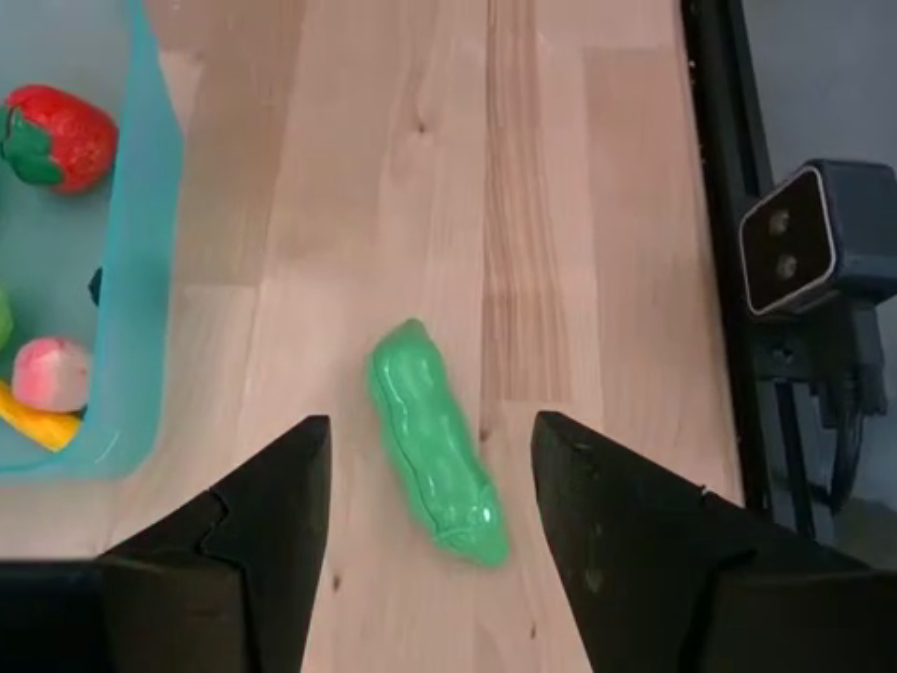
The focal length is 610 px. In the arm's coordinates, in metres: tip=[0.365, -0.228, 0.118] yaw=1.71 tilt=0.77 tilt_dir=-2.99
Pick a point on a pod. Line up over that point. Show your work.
Pod: at (436, 443)
Where the gripper would land: (396, 529)
Error right in the image ≈ 0.012 m
Error up in the image ≈ 0.024 m
Image right, in the arm's axes = (cos(yaw), sin(yaw)) = (cos(1.71), sin(1.71)) = (-0.139, 0.990)
Image up, in the arm's axes = (-sin(yaw), cos(yaw)) = (-0.990, -0.139)
Move = error right × image right + error up × image up = 0.012 × (-0.139, 0.990) + 0.024 × (-0.990, -0.139) = (-0.025, 0.009) m
Goal = tip + move = (0.365, -0.228) + (-0.025, 0.009) = (0.340, -0.219) m
Distance to move = √((-0.025)² + 0.009²) = 0.027 m
Lined up already (within 0.02 m)? 0.027 ≥ 0.02, so no
